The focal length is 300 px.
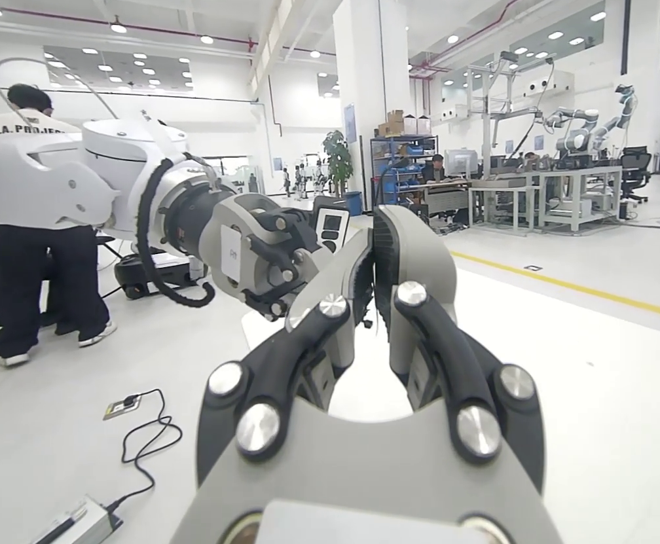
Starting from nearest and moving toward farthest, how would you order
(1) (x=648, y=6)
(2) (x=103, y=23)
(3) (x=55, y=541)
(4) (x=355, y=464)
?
(4) (x=355, y=464)
(3) (x=55, y=541)
(1) (x=648, y=6)
(2) (x=103, y=23)

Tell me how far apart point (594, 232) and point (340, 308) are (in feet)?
14.678

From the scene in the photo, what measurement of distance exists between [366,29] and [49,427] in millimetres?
5561

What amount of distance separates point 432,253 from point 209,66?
859.4 cm

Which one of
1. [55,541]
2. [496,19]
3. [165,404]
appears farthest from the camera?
[496,19]

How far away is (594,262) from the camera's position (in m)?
2.388

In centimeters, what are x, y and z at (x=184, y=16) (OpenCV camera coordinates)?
(-307.9, -548.3, 592.4)

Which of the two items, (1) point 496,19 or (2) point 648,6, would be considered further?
(1) point 496,19

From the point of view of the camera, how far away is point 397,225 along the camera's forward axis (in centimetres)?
10.3

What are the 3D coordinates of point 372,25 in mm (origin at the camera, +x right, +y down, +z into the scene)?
(692, -4068, 4149)

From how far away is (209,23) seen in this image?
6155 mm

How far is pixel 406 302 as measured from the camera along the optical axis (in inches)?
3.27

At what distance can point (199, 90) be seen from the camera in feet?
21.856

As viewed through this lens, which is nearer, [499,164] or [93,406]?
[93,406]

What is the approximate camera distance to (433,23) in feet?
17.515

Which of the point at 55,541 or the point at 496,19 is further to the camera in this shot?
the point at 496,19

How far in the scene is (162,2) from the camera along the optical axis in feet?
17.773

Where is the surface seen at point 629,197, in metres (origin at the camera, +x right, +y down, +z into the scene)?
(4.529, -1.095, 3.654)

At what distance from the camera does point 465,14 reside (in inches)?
199.93

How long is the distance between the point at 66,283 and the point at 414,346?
2729 millimetres

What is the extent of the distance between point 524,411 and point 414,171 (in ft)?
15.970

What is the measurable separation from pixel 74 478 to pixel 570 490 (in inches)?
60.81

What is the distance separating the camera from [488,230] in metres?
3.775
